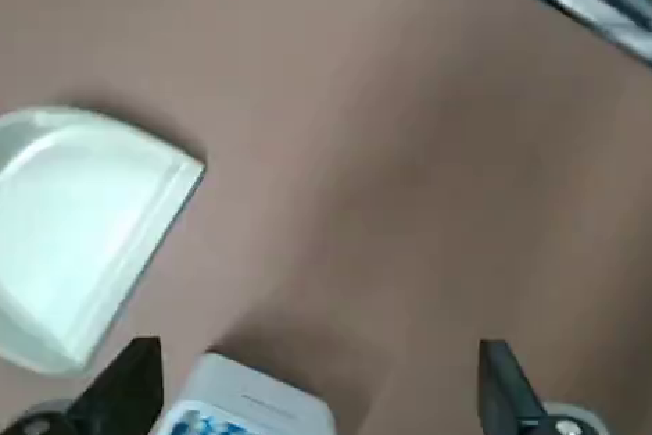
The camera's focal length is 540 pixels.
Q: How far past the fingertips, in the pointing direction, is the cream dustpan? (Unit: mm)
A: 334
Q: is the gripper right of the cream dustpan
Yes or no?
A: Yes
